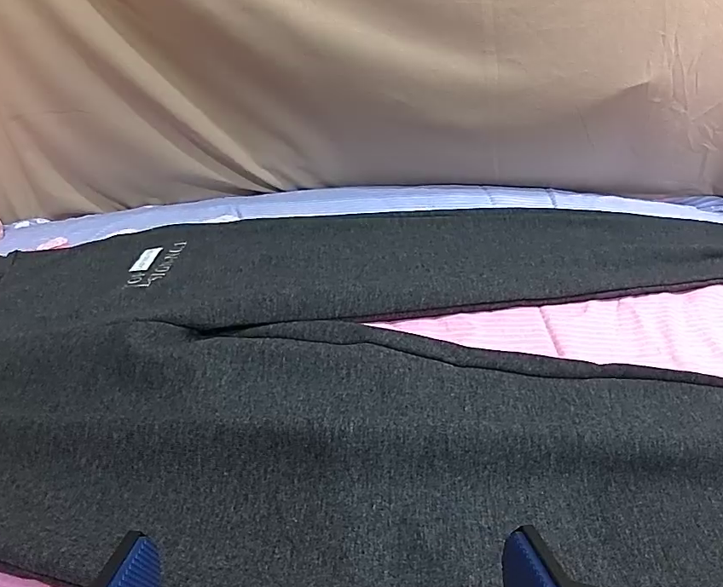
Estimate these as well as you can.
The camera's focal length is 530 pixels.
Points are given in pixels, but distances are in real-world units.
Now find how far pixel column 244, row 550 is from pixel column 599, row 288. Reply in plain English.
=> Close to 28.2 centimetres.
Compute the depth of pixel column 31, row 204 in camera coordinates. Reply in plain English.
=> The depth is 58.2 centimetres.
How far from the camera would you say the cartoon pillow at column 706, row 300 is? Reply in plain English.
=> I'd need a view that shows the cartoon pillow, and this one doesn't.
